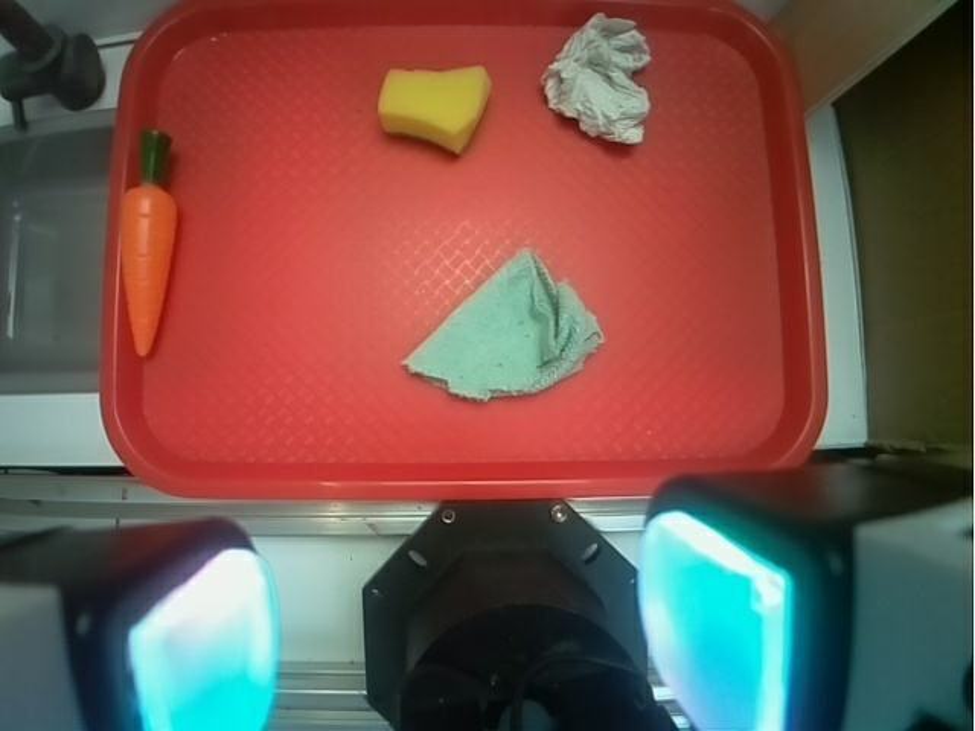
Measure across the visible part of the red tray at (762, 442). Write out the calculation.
Physical size: about 40.4 cm
Edge pixels: (107, 249), (815, 249)
Apparent size = 815 - 107 = 708 px
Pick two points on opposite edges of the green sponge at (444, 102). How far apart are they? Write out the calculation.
Physical size: about 5.6 cm
Edge pixels: (382, 83), (481, 114)
Apparent size = sqrt((481 - 382)^2 + (114 - 83)^2) = 104 px
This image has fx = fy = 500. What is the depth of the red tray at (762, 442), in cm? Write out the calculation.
Depth = focal length * physical size / apparent size = 500 * 40.4 / 708 = 28.5 cm
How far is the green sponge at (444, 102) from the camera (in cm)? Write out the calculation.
Depth = focal length * physical size / apparent size = 500 * 5.6 / 104 = 26.9 cm
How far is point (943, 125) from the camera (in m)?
0.231
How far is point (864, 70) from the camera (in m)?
0.248
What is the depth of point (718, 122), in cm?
30.0
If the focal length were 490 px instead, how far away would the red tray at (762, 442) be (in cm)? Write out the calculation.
Depth = focal length * physical size / apparent size = 490 * 40.4 / 708 = 28.0 cm
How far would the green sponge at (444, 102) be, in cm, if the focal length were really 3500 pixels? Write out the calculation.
Depth = focal length * physical size / apparent size = 3500 * 5.6 / 104 = 188.5 cm
